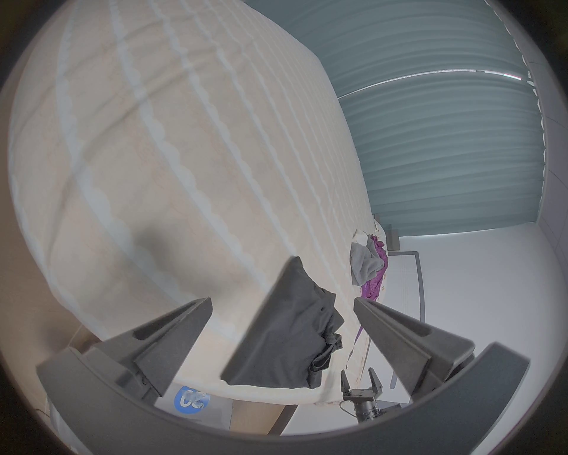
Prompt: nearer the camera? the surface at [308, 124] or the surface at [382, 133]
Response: surface at [308, 124]

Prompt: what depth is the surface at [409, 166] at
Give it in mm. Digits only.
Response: 1167

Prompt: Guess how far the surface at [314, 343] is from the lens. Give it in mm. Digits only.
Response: 263

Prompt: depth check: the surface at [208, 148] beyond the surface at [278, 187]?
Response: no

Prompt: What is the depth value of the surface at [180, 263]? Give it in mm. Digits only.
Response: 121

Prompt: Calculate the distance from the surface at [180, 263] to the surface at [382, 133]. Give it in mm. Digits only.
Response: 1683

